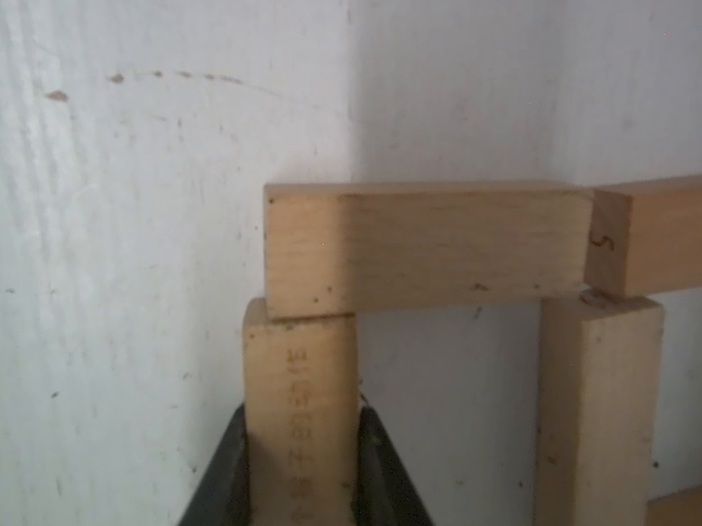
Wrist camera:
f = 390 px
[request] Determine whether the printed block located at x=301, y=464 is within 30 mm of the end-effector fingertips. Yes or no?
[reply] yes
